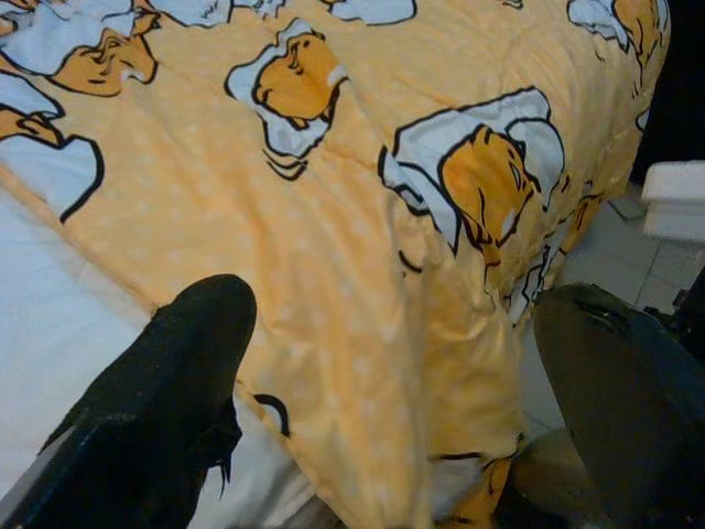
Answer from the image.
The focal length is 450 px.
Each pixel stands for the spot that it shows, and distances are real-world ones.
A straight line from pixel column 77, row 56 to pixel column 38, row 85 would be 0.062 meters long.
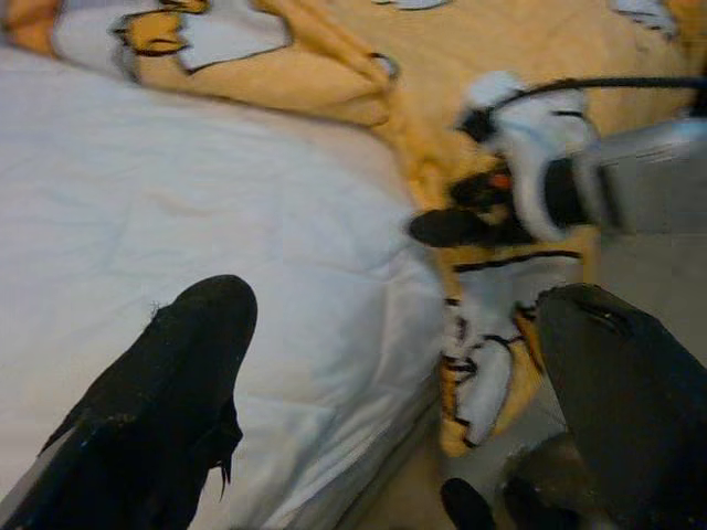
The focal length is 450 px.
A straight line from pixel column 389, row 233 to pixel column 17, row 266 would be 0.288 meters long.
